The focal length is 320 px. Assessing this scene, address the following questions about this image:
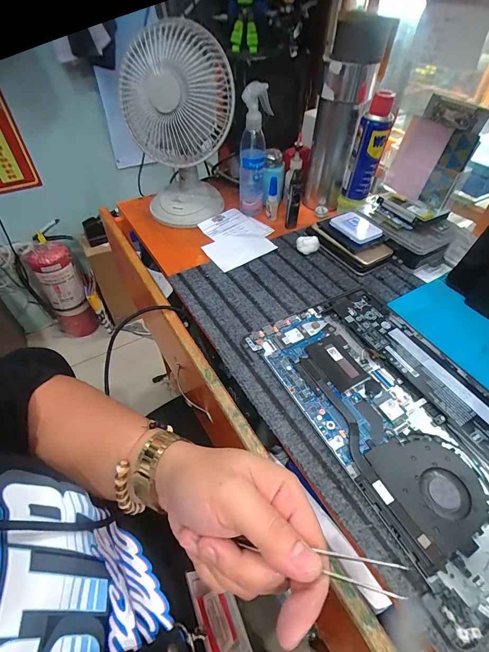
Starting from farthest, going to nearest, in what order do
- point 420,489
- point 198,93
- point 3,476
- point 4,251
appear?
1. point 4,251
2. point 198,93
3. point 420,489
4. point 3,476

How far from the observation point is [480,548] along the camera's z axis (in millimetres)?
292

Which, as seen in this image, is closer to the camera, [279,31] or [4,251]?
[279,31]

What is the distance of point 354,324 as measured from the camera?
466 millimetres

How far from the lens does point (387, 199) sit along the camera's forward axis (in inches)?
22.39

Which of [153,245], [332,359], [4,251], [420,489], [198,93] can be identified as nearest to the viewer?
[420,489]

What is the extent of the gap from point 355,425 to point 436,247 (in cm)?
35.0

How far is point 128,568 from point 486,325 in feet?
1.768

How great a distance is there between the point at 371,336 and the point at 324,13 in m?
0.584

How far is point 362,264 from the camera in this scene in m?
0.546

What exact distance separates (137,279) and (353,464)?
1.109 m

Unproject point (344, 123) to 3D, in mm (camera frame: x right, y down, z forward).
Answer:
(183, -369, 586)

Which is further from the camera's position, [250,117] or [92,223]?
[92,223]

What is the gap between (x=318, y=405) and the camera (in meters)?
0.385

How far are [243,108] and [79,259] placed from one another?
1017 mm

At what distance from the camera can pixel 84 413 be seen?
1.048 ft

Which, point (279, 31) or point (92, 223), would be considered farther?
point (92, 223)

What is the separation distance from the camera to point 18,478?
239 millimetres

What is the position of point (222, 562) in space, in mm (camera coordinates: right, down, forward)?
(-13, 145, 197)

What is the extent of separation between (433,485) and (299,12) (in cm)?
74.1

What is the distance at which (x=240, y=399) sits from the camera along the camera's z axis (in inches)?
18.47

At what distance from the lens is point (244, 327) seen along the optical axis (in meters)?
0.472

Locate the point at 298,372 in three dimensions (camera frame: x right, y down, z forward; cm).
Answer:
(7.0, 6.0, 41.3)
